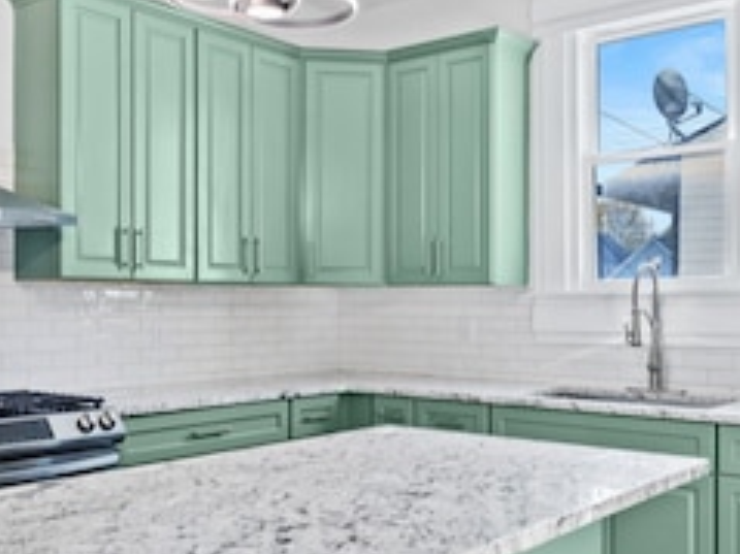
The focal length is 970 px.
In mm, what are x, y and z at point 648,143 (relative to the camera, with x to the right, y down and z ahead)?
(1190, -558, 4099)

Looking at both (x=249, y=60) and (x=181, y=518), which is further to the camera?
(x=249, y=60)

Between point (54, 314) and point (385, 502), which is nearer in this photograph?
point (385, 502)

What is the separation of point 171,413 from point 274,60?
1.75 meters

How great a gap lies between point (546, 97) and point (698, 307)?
3.92 feet

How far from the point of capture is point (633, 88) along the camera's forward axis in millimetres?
4169

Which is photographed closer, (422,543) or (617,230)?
(422,543)

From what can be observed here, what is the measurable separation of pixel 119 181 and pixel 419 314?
1.66 meters

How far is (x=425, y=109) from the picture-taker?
4.44m

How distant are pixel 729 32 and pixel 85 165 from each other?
2539mm

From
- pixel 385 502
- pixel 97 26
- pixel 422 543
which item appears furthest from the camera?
pixel 97 26

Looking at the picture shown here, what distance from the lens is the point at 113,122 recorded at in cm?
379

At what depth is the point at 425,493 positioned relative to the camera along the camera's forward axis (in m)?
1.70

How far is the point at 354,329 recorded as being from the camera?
200 inches

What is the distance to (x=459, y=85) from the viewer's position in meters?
4.33

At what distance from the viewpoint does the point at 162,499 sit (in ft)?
5.47

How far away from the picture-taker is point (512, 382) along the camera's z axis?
437cm

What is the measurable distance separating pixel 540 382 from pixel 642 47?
1508 mm

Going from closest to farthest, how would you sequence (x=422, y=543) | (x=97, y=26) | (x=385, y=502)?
(x=422, y=543), (x=385, y=502), (x=97, y=26)

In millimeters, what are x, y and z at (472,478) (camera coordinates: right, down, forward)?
(199, 388, 1837)

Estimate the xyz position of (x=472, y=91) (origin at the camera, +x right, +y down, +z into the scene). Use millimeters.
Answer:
(458, -804, 4293)

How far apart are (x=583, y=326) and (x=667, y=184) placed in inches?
27.4

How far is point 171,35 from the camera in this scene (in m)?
4.02
